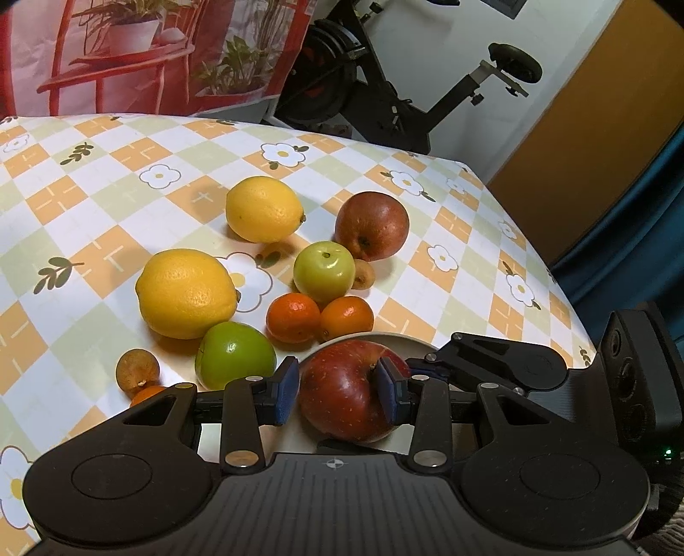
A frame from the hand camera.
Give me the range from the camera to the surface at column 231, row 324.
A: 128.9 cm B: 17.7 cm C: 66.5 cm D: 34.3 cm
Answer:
B
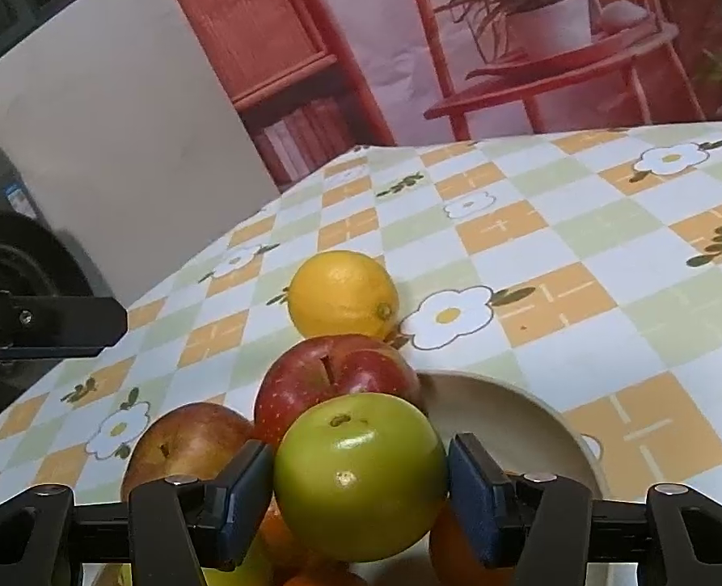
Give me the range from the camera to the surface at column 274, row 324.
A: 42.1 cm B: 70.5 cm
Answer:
A
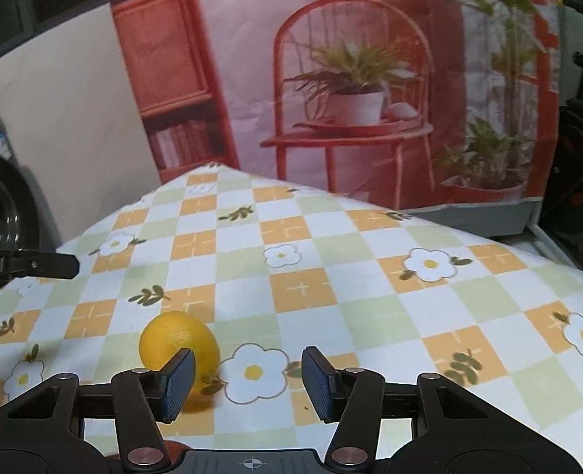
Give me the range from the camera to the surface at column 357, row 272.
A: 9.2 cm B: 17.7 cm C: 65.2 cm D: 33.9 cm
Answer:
D
